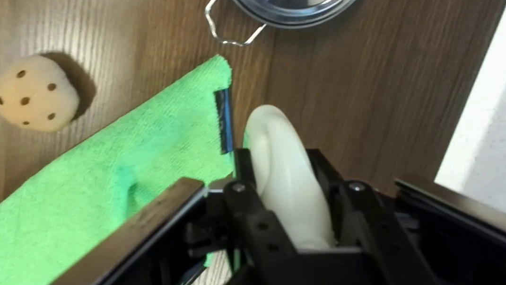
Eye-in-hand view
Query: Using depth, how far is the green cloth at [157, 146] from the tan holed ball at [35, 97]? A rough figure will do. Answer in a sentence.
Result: The distance separating the green cloth at [157, 146] and the tan holed ball at [35, 97] is roughly 8 centimeters.
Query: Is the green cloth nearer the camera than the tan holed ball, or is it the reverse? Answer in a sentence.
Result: Of the green cloth and the tan holed ball, nearest the camera position is the tan holed ball.
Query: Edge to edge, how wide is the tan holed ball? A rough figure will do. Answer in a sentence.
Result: Edge to edge, the tan holed ball spans 5 centimeters.
